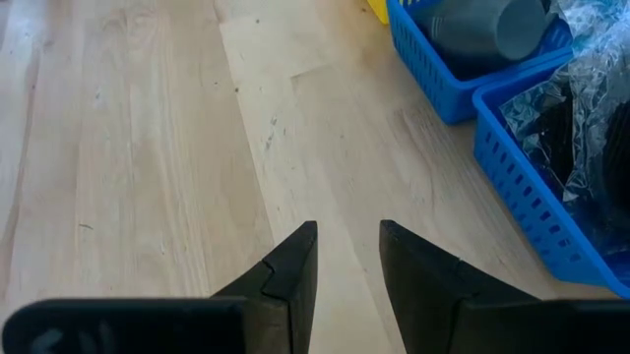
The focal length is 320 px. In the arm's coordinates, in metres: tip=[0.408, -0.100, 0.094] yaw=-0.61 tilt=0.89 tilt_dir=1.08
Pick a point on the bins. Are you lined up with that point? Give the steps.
Bins: pixel (536, 202)
Spot straight below the gripper: (356, 287)
Error right in the image ~ 0.093 m
Error up in the image ~ 0.030 m
Image right, in the arm's axes = (cos(yaw), sin(yaw)) = (cos(-0.61), sin(-0.61)) = (0.820, -0.573)
Image up, in the arm's axes = (-sin(yaw), cos(yaw)) = (0.573, 0.820)
Move = error right * image right + error up * image up = 0.093 * (0.820, -0.573) + 0.030 * (0.573, 0.820) = (0.093, -0.029) m
New position = tip + move = (0.408, -0.100) + (0.093, -0.029) = (0.501, -0.129) m
Distance to move = sqrt(0.093**2 + (-0.029)**2) = 0.097 m
Lined up (within 0.02 m)? 0.097 >= 0.02, so no
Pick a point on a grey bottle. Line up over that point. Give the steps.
Grey bottle: pixel (493, 29)
Spot straight below the gripper: (356, 287)
Error right in the image ~ 0.075 m
Error up in the image ~ 0.100 m
Image right, in the arm's axes = (cos(yaw), sin(yaw)) = (cos(-0.61), sin(-0.61)) = (0.820, -0.573)
Image up, in the arm's axes = (-sin(yaw), cos(yaw)) = (0.573, 0.820)
Move = error right * image right + error up * image up = 0.075 * (0.820, -0.573) + 0.100 * (0.573, 0.820) = (0.119, 0.039) m
New position = tip + move = (0.408, -0.100) + (0.119, 0.039) = (0.527, -0.061) m
Distance to move = sqrt(0.119**2 + 0.039**2) = 0.125 m
Already lined up (within 0.02 m)? 0.125 >= 0.02, so no
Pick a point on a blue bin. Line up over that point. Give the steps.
Blue bin: pixel (443, 84)
Spot straight below the gripper: (356, 287)
Error right in the image ~ 0.060 m
Error up in the image ~ 0.104 m
Image right, in the arm's axes = (cos(yaw), sin(yaw)) = (cos(-0.61), sin(-0.61)) = (0.820, -0.573)
Image up, in the arm's axes = (-sin(yaw), cos(yaw)) = (0.573, 0.820)
Move = error right * image right + error up * image up = 0.060 * (0.820, -0.573) + 0.104 * (0.573, 0.820) = (0.109, 0.051) m
New position = tip + move = (0.408, -0.100) + (0.109, 0.051) = (0.517, -0.049) m
Distance to move = sqrt(0.109**2 + 0.051**2) = 0.120 m
Already lined up (within 0.02 m)? 0.120 >= 0.02, so no
